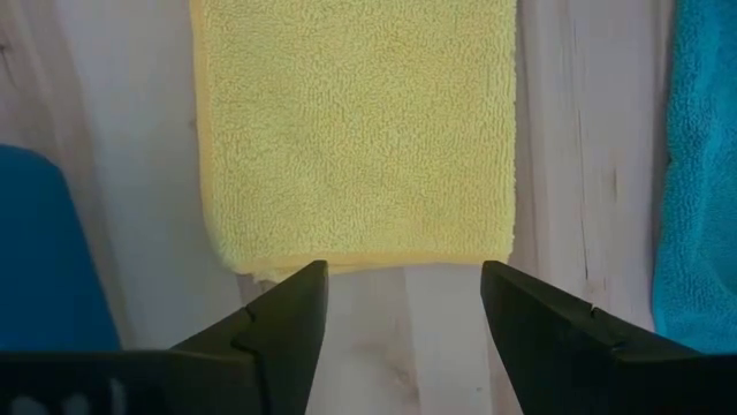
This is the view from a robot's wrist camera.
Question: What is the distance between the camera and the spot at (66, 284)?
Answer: 15.5 centimetres

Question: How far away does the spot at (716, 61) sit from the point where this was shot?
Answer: 20.6 centimetres

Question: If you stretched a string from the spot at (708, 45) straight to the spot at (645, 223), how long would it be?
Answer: 10.1 centimetres

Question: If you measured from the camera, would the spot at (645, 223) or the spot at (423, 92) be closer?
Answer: The spot at (423, 92)

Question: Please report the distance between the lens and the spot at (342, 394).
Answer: 20.9 centimetres

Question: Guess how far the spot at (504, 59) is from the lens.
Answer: 19.0 centimetres

